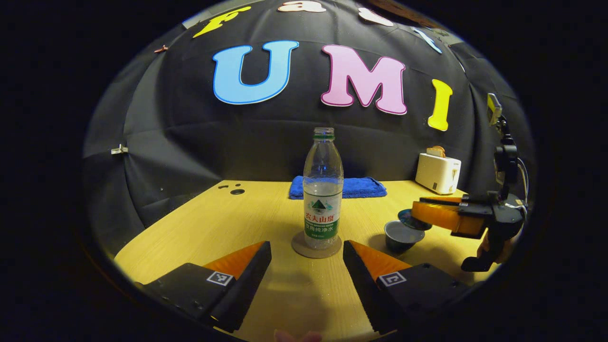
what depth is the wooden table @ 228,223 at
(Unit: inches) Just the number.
12.3
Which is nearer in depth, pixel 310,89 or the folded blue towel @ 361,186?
pixel 310,89
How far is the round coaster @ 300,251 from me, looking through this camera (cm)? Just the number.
23.6
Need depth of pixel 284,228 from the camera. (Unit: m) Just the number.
0.311
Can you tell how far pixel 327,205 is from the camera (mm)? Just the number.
209
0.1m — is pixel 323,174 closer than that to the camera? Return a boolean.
False
